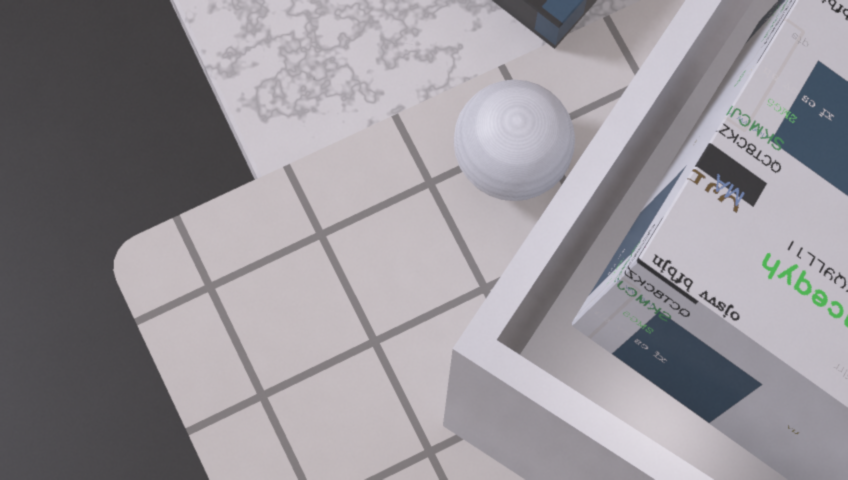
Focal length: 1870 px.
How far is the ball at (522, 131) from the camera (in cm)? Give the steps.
Physical size ≈ 5.5 cm
Edge pixels: (472, 182), (556, 98)
Size in pixels = √((556 − 472)² + (182 − 98)²) = 119 px
Distance = focal length × physical size / size in pixels = 1870 × 5.5 / 119 = 86.4 cm
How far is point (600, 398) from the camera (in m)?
0.869
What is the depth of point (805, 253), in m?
0.674
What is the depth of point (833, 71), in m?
0.713
